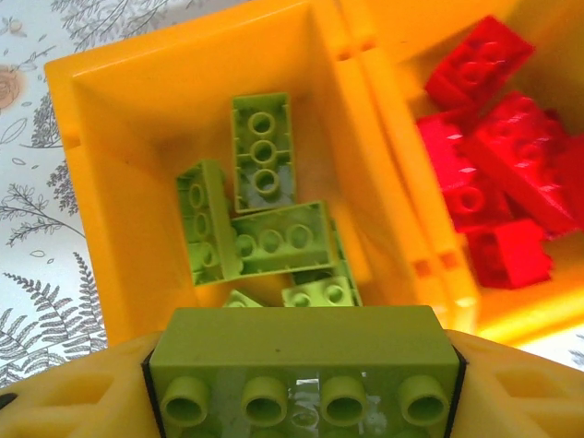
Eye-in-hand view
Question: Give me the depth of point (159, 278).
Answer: 17 centimetres

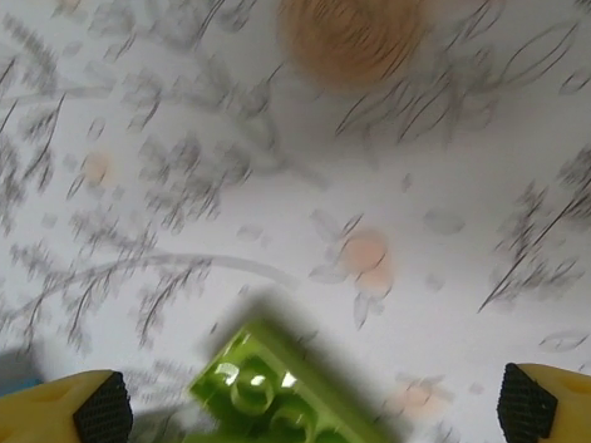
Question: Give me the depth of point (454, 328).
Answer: 14 centimetres

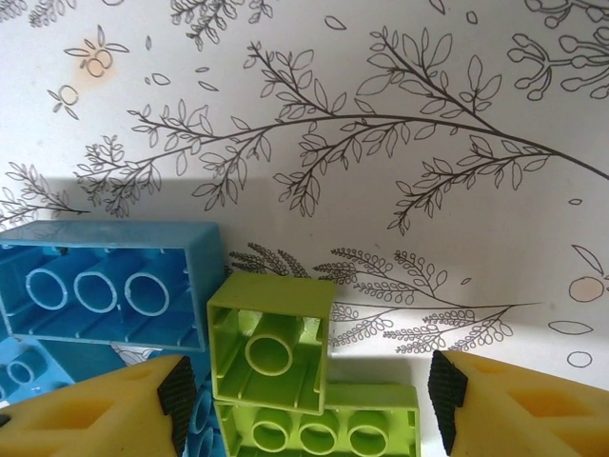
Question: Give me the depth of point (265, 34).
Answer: 10 centimetres

